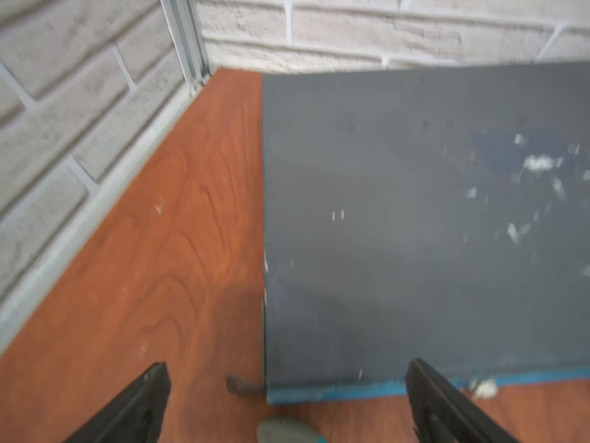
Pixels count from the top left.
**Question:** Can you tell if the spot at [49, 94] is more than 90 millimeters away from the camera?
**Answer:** Yes.

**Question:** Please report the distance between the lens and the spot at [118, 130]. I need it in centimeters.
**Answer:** Approx. 30.8 centimeters.

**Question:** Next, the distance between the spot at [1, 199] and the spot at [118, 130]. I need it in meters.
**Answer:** Approx. 0.138 meters.

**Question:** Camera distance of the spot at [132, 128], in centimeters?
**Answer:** Approx. 32.8 centimeters.

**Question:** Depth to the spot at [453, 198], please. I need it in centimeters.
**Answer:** Approx. 18.2 centimeters.

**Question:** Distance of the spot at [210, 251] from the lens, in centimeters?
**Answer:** Approx. 20.7 centimeters.

